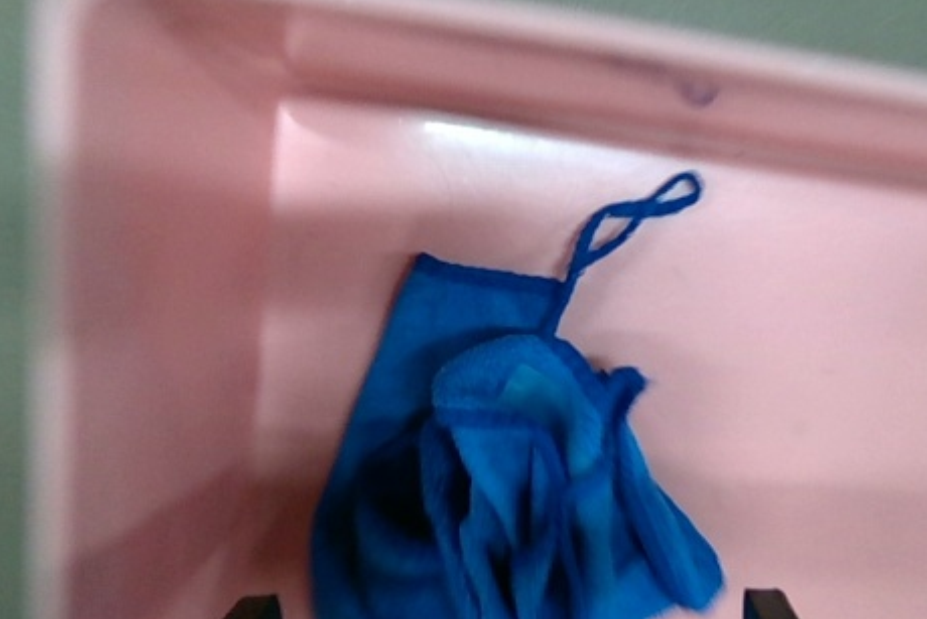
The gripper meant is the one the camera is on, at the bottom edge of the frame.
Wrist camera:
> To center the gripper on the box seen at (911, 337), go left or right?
right
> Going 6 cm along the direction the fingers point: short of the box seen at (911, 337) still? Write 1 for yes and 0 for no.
1
